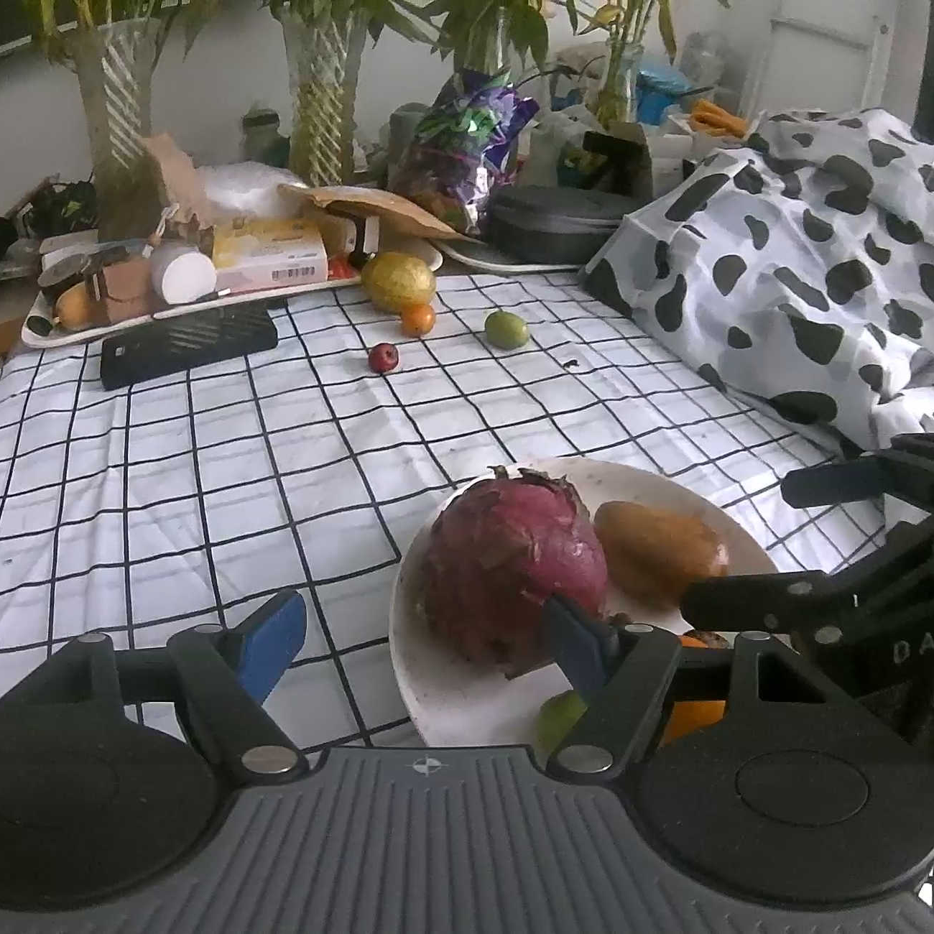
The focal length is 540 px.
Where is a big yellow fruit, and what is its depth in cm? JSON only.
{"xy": [395, 280], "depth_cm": 42.5}
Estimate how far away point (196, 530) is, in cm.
27.0
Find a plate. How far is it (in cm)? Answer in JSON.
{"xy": [459, 702], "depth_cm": 20.1}
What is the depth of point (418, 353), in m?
0.414
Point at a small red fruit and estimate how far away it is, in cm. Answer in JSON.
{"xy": [384, 355], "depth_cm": 38.0}
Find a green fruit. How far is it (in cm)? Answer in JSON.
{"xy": [507, 332], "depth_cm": 41.6}
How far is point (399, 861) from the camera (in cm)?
4.5
